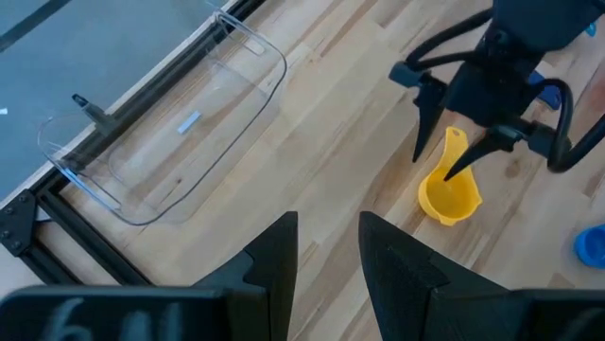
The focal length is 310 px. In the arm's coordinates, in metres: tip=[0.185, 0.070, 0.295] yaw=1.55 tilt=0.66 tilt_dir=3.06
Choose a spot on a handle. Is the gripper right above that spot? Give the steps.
Handle: pixel (455, 143)
Where the gripper would land: (302, 259)
Error right in the image ≈ 0.213 m
Error up in the image ≈ 0.153 m
Image right, in the arm's axes = (cos(yaw), sin(yaw)) = (cos(1.55), sin(1.55)) = (0.021, 1.000)
Image up, in the arm's axes = (-sin(yaw), cos(yaw)) = (-1.000, 0.021)
Move = error right × image right + error up × image up = 0.213 × (0.021, 1.000) + 0.153 × (-1.000, 0.021) = (-0.149, 0.216) m
Target = tip + move = (0.185, 0.070) + (-0.149, 0.216) = (0.036, 0.286) m
Length of the move = √((-0.149)² + 0.216²) = 0.262 m
Lined up (within 0.02 m)? 0.262 ≥ 0.02, so no
